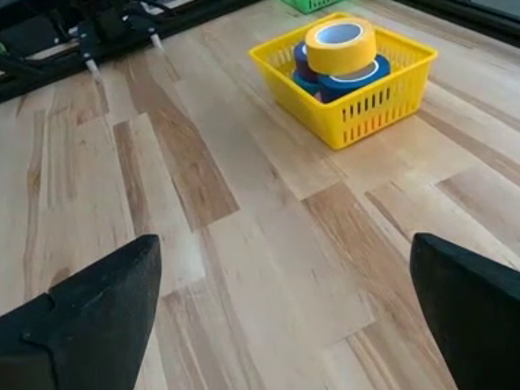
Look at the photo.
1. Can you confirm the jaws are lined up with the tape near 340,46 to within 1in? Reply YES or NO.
NO.
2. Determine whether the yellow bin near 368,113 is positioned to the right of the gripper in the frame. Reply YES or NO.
YES.
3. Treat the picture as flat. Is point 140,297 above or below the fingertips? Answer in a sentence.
In the picture, point 140,297 is below the fingertips.
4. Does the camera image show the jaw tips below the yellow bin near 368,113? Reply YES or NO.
YES.
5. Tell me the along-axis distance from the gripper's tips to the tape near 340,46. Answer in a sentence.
That'd be 11.0in.
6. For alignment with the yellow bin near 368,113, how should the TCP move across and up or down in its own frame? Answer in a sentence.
You'd move 3.4in to the right and 0.9in down.
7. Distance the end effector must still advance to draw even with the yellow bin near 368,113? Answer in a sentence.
I'd say 10.3in.
